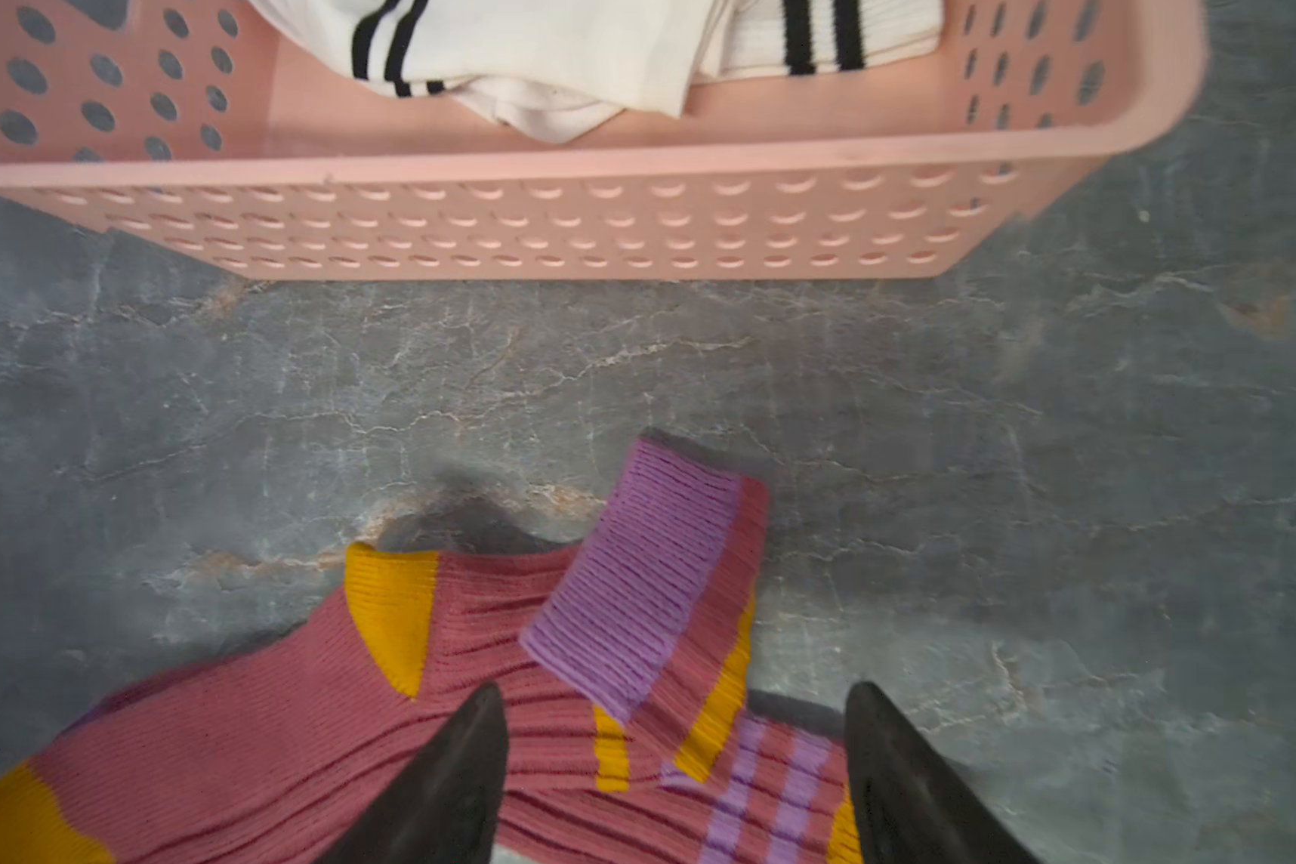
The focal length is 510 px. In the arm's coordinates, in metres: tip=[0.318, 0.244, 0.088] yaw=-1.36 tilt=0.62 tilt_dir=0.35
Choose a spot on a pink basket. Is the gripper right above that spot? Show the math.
Pink basket: at (287, 217)
Going straight down, the gripper lands at: (693, 635)
Error right in the image ≈ -0.111 m
Error up in the image ≈ 0.111 m
Image right, in the arm's axes = (cos(yaw), sin(yaw)) = (cos(-1.36), sin(-1.36)) = (0.209, -0.978)
Image up, in the arm's axes = (-sin(yaw), cos(yaw)) = (0.978, 0.209)
Move = error right × image right + error up × image up = -0.111 × (0.209, -0.978) + 0.111 × (0.978, 0.209) = (0.085, 0.132) m
New position = tip + move = (0.318, 0.244) + (0.085, 0.132) = (0.403, 0.376) m
Length of the move = √(0.085² + 0.132²) = 0.157 m
Lined up (within 0.02 m)? 0.157 ≥ 0.02, so no
